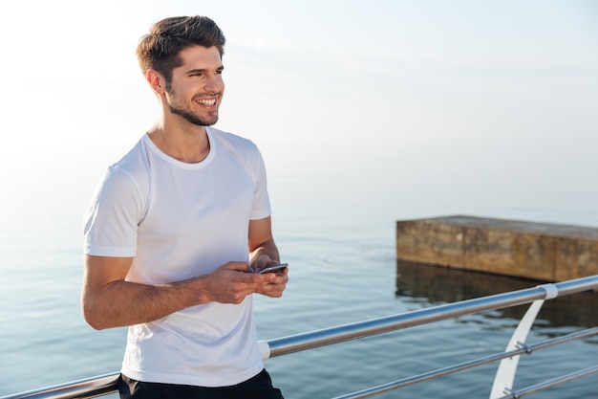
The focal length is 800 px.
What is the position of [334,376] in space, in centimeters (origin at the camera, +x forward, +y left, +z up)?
(1273, -57, -279)

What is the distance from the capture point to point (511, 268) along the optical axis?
56.0 ft

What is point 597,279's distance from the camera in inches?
135

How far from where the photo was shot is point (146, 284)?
207 cm

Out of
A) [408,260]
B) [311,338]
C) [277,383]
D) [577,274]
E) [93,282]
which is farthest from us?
[408,260]

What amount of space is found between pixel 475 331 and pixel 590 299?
11.5 ft

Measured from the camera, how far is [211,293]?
6.66ft

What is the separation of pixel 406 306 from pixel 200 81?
1646cm

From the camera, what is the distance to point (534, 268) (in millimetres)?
16547

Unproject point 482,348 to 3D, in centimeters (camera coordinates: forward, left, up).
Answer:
(1398, -319, -259)

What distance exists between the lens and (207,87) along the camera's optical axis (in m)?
2.15

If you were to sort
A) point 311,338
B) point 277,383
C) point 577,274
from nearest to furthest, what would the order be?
point 311,338 → point 277,383 → point 577,274

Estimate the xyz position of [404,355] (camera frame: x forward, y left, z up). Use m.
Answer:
(13.62, -1.79, -2.63)

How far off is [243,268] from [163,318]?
260mm

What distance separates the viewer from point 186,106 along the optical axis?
7.07 ft

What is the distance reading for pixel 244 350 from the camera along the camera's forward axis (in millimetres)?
2174

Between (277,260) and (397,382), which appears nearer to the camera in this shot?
(277,260)

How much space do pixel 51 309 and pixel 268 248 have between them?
2013 cm

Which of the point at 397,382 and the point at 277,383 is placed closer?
the point at 397,382

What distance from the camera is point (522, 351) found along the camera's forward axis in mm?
3170

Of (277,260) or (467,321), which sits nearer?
(277,260)

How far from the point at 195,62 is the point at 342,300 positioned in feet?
57.2

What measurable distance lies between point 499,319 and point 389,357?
3.71 metres
